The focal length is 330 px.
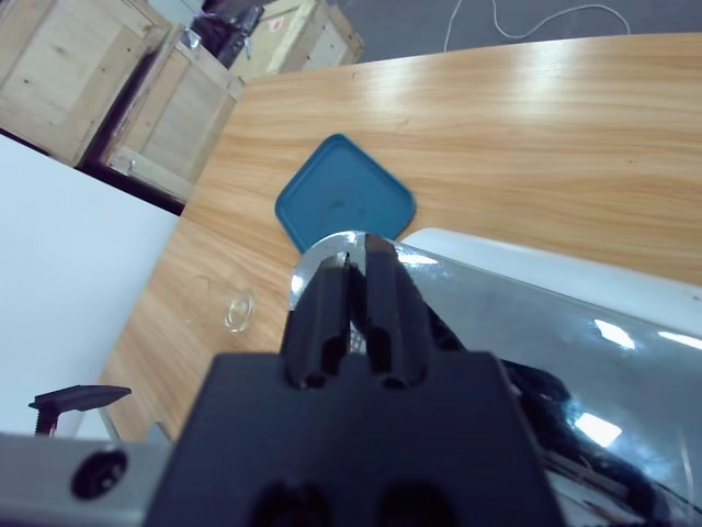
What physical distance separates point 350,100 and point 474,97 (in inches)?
8.11

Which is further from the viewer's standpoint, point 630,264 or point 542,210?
point 542,210

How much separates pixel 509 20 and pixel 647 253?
154.4cm

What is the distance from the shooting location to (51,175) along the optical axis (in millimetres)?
596

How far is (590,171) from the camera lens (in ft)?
0.983

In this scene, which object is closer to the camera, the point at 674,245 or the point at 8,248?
the point at 674,245

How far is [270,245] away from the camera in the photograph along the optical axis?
0.521 metres

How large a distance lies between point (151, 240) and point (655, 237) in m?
0.875

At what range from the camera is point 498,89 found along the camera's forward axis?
37.7cm

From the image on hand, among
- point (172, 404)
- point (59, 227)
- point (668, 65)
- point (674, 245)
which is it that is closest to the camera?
point (674, 245)

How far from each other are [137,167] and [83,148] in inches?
5.58

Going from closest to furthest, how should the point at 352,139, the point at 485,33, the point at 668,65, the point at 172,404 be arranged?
1. the point at 668,65
2. the point at 352,139
3. the point at 172,404
4. the point at 485,33

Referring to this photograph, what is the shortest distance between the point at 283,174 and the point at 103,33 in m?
0.733

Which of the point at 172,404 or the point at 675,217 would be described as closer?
the point at 675,217

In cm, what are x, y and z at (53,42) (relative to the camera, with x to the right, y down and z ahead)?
(-72.8, -56.1, 73.0)

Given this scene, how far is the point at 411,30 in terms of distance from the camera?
1632 millimetres

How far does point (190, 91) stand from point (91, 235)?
0.499 metres

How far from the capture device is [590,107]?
31.5 centimetres

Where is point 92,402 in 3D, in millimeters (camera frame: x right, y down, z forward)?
(-231, 108, 278)

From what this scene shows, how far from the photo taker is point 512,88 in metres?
0.367

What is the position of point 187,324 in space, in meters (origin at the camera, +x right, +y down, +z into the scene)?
(-0.311, 0.083, 0.587)

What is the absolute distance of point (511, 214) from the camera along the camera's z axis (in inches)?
12.94

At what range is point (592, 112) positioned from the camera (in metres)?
0.313
